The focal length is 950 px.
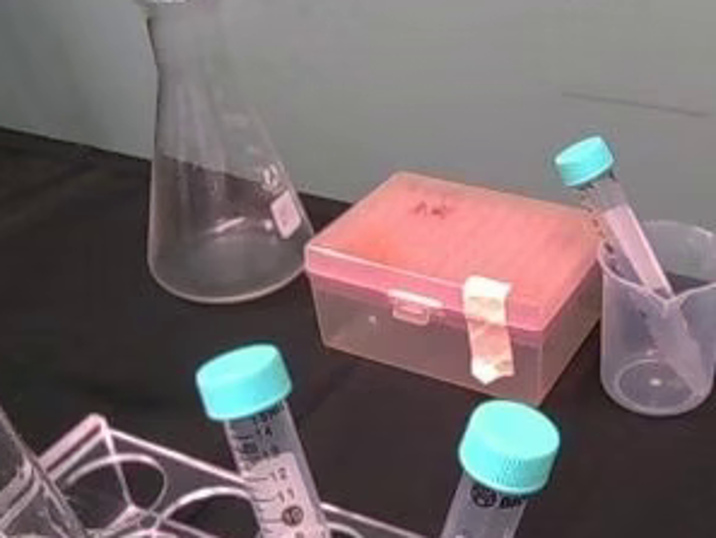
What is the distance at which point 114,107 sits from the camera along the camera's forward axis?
1069mm

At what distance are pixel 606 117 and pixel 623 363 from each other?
0.38 meters

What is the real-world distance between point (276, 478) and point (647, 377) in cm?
19.5

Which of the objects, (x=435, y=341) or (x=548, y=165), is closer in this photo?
(x=435, y=341)

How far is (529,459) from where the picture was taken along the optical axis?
0.685 feet

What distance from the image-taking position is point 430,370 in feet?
1.39

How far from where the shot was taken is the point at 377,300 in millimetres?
413

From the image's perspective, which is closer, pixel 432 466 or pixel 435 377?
pixel 432 466

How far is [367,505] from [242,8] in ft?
2.04

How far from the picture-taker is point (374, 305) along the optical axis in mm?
416

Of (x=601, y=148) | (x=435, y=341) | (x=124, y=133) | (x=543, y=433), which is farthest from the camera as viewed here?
(x=124, y=133)

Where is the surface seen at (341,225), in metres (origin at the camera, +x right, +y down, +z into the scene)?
(-0.006, -0.019, 0.435)

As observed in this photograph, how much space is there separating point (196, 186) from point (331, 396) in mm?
122

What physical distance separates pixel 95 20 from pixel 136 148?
0.457 feet

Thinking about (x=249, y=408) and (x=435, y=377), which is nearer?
(x=249, y=408)

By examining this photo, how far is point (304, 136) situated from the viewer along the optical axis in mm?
929

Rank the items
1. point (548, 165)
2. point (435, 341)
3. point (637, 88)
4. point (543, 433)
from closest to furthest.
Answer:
point (543, 433) → point (435, 341) → point (637, 88) → point (548, 165)

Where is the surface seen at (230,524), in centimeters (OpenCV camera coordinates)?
(-4.7, 9.6, 36.8)

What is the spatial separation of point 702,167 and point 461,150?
0.708ft

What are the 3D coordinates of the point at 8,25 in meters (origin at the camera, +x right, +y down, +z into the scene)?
(-0.366, -0.260, 1.101)

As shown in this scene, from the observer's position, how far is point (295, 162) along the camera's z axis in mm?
953

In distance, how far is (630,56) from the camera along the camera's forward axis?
69.1cm

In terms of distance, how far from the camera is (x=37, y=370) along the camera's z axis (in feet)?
1.54
